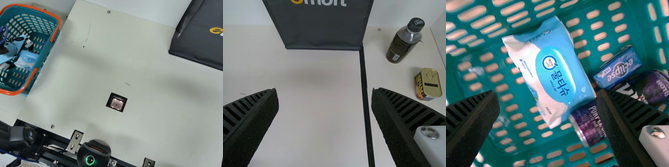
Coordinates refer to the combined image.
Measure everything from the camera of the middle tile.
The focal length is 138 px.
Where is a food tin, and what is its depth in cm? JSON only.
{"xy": [428, 85], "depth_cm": 43.0}
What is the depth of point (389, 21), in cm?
58.1
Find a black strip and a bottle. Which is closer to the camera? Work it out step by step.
Black strip: at (364, 82), depth ≈ 48.3 cm
Bottle: at (402, 43), depth ≈ 42.7 cm
Depths: 42.7 < 48.3
Closer to the camera: bottle
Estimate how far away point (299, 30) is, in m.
0.46
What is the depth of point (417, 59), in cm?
52.9
